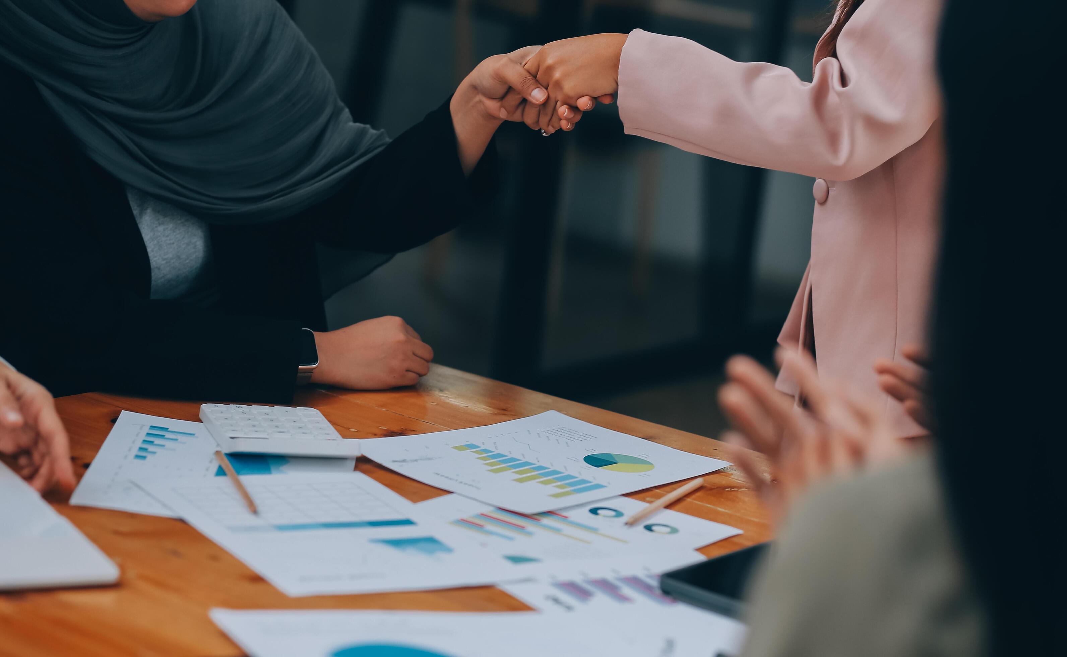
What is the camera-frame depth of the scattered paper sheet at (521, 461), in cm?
222.1
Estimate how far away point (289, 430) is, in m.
2.19
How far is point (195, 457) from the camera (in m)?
2.14
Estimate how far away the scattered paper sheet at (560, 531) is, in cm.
207.5
